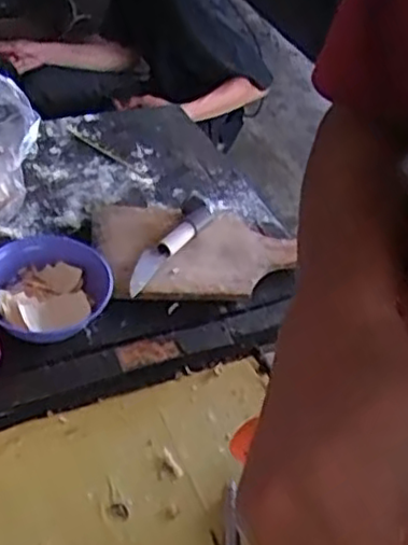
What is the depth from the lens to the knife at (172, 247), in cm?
90.4
